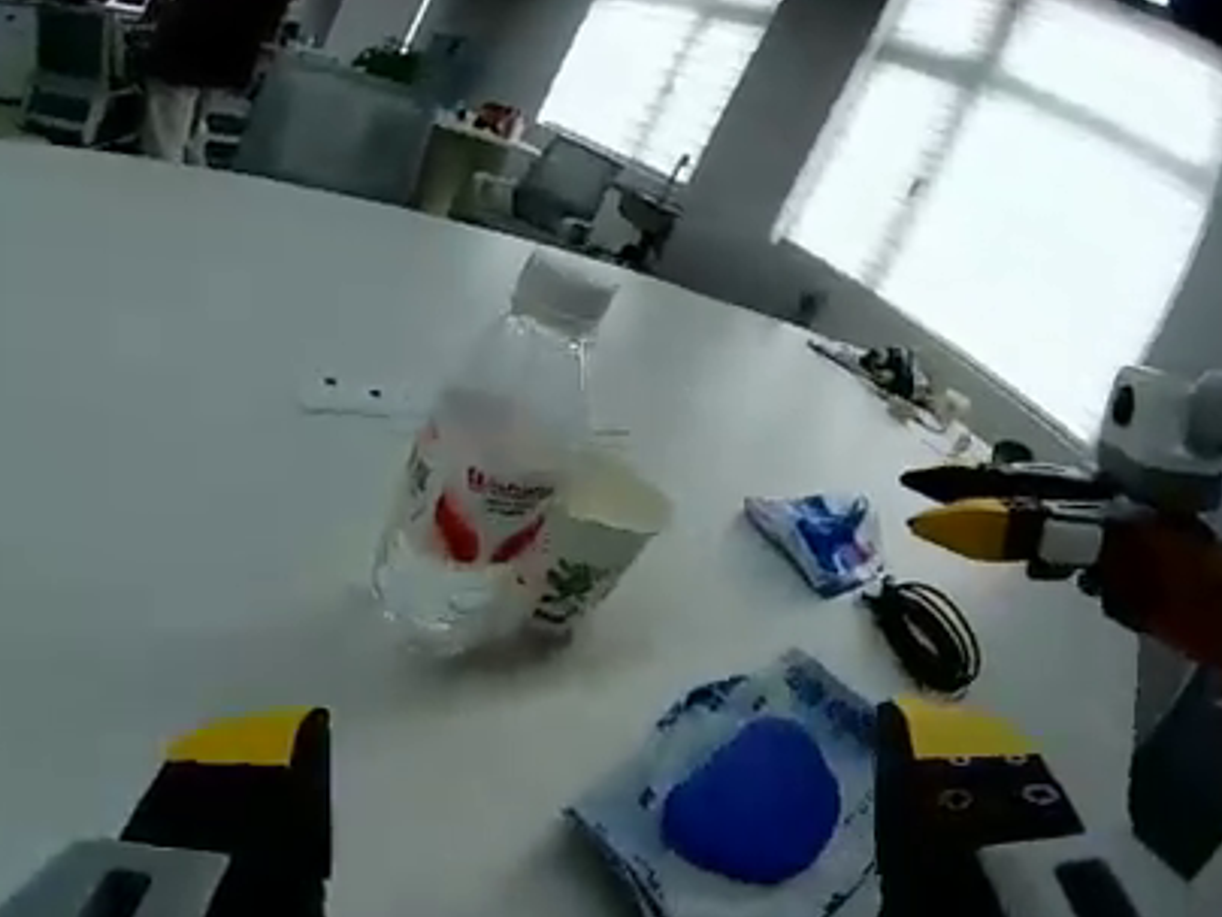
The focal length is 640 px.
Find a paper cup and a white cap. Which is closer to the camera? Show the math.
Paper cup: at (588, 543), depth ≈ 27.2 cm
White cap: at (561, 295), depth ≈ 20.4 cm
Comparison: 20.4 < 27.2
Closer: white cap
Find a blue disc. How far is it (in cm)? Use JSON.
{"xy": [754, 815], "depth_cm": 23.8}
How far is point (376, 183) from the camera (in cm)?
140.6
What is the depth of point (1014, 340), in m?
2.047
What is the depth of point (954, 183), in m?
2.217
